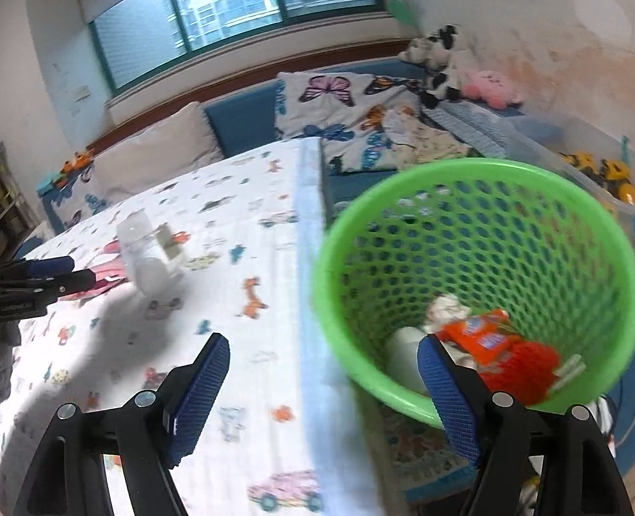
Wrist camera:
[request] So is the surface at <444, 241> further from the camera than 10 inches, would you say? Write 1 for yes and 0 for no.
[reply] 1
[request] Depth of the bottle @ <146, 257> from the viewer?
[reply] 11.5 inches
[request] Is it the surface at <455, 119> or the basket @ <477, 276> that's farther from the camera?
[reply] the surface at <455, 119>
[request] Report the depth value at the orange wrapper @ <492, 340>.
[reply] 10.7 inches
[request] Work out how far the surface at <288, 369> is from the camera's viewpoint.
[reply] 8.1 inches
